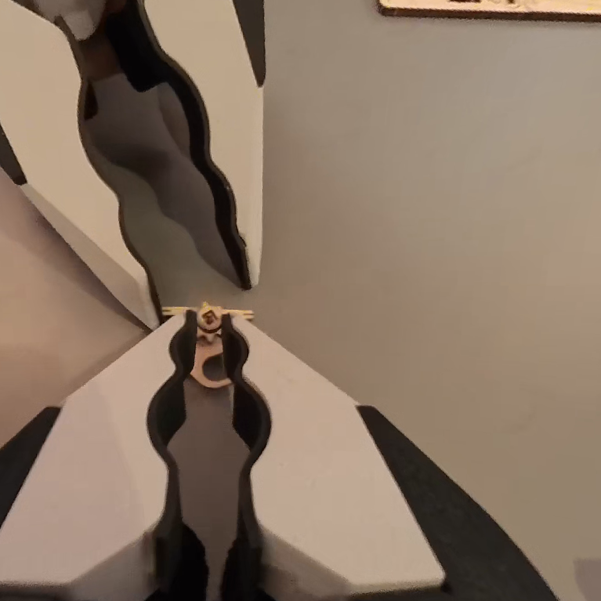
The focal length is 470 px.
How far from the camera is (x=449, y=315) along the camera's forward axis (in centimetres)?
19.5

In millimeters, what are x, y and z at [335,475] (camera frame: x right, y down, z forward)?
(5, 30, 79)

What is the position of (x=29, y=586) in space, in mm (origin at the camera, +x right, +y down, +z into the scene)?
(-36, 39, 53)

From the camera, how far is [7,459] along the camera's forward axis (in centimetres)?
7.1

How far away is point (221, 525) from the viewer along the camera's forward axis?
145mm

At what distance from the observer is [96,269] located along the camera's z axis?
0.477ft

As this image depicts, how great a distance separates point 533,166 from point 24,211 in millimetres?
213

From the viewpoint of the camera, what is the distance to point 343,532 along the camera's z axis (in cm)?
6.8

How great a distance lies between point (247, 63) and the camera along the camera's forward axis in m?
0.147

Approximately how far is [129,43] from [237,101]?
41mm

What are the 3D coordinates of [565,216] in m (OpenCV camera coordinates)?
(0.105, -0.031, 0.225)

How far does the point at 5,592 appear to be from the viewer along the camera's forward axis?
0.052m

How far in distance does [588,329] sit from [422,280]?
0.066 metres

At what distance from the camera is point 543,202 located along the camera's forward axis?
225mm

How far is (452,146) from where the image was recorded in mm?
228
